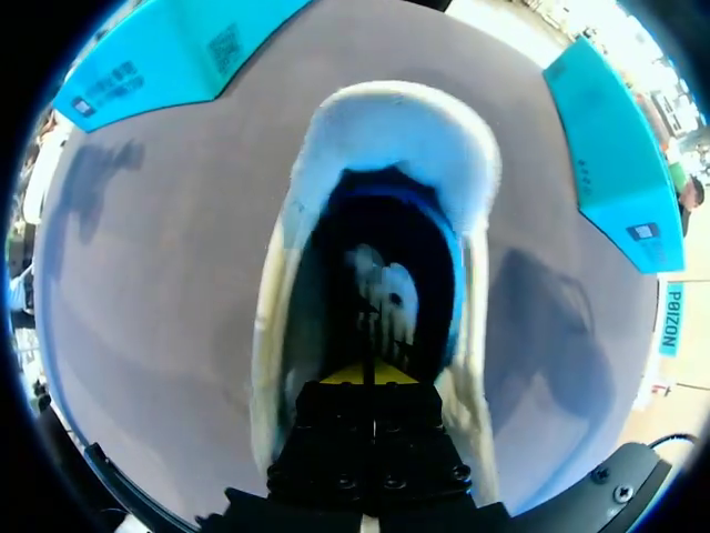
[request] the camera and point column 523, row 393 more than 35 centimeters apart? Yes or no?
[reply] no
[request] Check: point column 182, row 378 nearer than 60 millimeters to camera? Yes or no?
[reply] no
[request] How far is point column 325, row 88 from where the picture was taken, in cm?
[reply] 15.2
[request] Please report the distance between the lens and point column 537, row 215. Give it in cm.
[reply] 17.7
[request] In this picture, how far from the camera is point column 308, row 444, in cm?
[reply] 5.3
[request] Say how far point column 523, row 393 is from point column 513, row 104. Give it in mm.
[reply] 317
